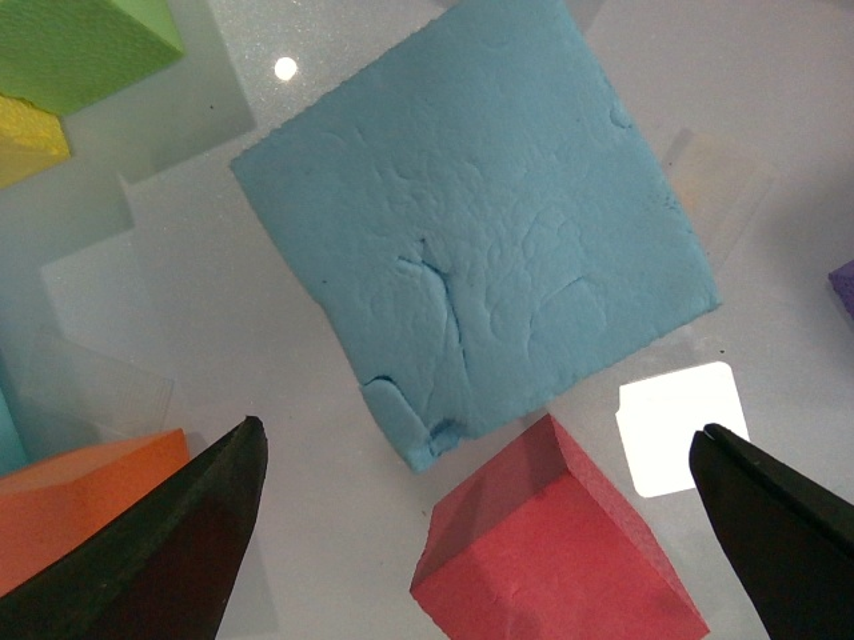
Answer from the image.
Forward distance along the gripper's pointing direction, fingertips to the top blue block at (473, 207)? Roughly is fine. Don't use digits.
seven millimetres
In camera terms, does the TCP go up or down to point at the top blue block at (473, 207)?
up
